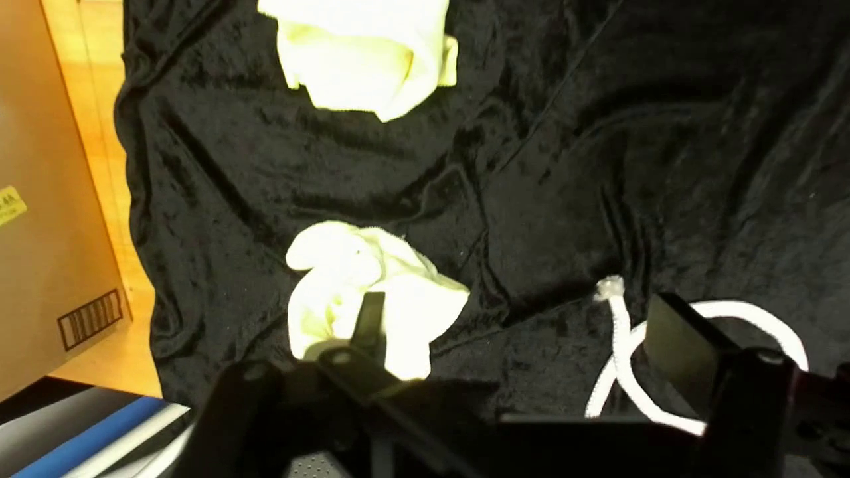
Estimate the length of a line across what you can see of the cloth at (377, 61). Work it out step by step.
True size ~ 15.6 cm
Opposite edges: (280, 61), (455, 61)
Size in the image = 455 - 280 = 175 px
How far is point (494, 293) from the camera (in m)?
0.468
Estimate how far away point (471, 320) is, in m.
0.482
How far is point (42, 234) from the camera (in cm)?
46.8
